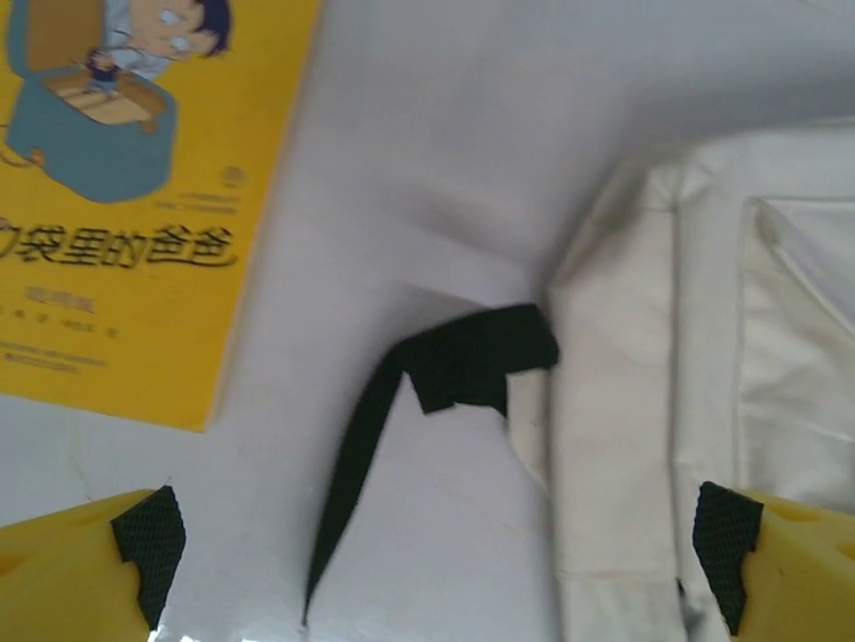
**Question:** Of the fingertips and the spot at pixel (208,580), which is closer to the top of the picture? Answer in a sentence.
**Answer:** The fingertips are nearer the top of the picture than the spot at pixel (208,580).

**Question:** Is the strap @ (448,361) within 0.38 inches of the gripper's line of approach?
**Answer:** No.

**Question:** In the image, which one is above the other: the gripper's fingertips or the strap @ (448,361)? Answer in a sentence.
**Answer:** In the image, the strap @ (448,361) is above the gripper's fingertips.

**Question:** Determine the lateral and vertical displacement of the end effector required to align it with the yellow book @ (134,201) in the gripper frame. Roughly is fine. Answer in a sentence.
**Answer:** Move 5 inches left and 1 inch up.

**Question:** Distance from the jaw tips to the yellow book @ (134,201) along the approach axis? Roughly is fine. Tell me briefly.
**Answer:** 6 inches in the pointing direction.

